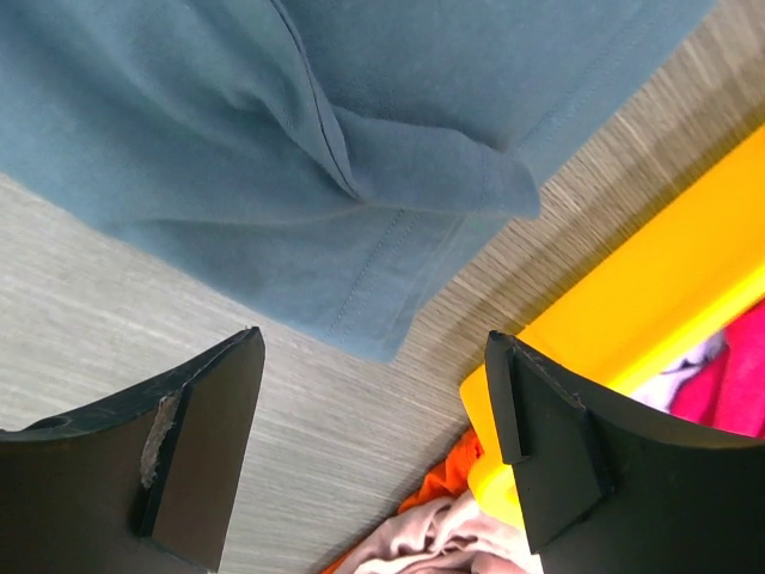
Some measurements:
left/right shift for the yellow bin at 646,311 (cm): 10.2 right
sideways offset of the pale pink shirt at 430,544 from fingertips (cm): 2.9 right
TCP approach offset of the yellow bin at 646,311 (cm): 2.4
the pale pink shirt at 430,544 depth estimate (cm): 25.9
